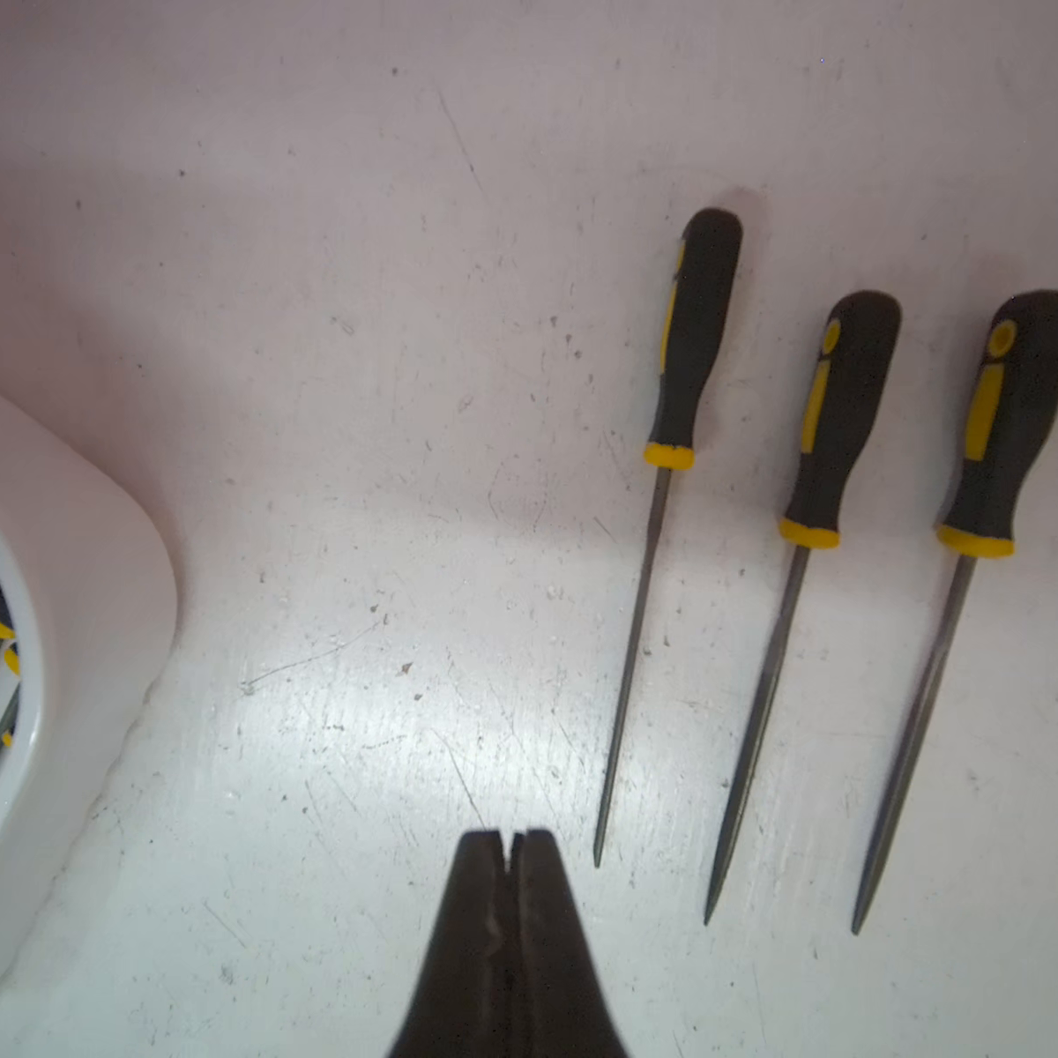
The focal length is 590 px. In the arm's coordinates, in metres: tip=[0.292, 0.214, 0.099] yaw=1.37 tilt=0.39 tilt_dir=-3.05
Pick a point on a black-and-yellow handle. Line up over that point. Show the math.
Black-and-yellow handle: at (1026, 350)
Spot straight below the gripper: (556, 674)
Error right in the image ≈ 0.114 m
Error up in the image ≈ 0.087 m
Image right, in the arm's axes = (cos(yaw), sin(yaw)) = (cos(1.37), sin(1.37)) = (0.199, 0.980)
Image up, in the arm's axes = (-sin(yaw), cos(yaw)) = (-0.980, 0.199)
Move = error right · image right + error up · image up = 0.114 · (0.199, 0.980) + 0.087 · (-0.980, 0.199) = (-0.063, 0.129) m
Target = tip + move = (0.292, 0.214) + (-0.063, 0.129) = (0.229, 0.343) m
Length of the move = √((-0.063)² + 0.129²) = 0.144 m
Lined up already (within 0.02 m)? 0.144 ≥ 0.02, so no
